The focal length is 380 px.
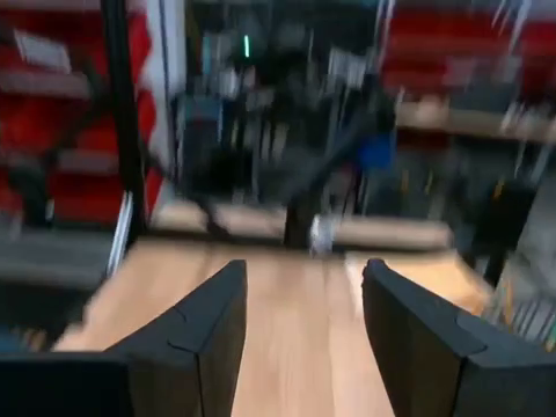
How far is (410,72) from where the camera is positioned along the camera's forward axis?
3236mm

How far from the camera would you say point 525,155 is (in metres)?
3.01

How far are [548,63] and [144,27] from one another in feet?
10.29

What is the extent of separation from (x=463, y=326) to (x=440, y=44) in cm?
366.9

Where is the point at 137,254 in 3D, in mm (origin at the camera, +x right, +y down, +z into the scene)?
(-299, 98, 786)

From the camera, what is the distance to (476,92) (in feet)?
9.12

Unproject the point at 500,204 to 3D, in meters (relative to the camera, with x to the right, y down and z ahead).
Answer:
(1.388, -0.025, 2.337)

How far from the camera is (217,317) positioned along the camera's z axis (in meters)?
0.07

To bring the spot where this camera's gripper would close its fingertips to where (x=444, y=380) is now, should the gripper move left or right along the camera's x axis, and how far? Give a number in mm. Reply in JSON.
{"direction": "right", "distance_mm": 21}

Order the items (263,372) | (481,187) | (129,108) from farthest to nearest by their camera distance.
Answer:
(481,187), (129,108), (263,372)

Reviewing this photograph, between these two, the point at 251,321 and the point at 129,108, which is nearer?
the point at 251,321

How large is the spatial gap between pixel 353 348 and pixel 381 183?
197.9 centimetres

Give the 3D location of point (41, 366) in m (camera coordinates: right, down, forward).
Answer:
(-0.022, 0.014, 0.033)

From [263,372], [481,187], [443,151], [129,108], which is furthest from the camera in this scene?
[443,151]

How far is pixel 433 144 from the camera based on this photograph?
124.81 inches

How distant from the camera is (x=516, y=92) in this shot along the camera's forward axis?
2.74 metres

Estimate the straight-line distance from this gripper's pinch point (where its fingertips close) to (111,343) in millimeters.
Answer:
561

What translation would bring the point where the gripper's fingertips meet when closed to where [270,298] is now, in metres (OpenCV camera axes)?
(-0.022, 0.146, 0.574)

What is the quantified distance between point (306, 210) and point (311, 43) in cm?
32.2

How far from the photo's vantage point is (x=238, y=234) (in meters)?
0.84

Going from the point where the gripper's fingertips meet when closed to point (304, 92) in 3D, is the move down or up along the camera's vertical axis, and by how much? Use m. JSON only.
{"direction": "up", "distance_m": 0.205}

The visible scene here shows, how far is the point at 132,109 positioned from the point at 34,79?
3.769 ft

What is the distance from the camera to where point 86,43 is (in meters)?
1.56

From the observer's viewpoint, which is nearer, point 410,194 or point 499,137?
point 410,194

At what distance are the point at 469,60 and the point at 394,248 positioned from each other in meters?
2.96

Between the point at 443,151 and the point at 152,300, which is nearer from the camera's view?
the point at 152,300

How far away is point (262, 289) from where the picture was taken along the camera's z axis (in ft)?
2.31
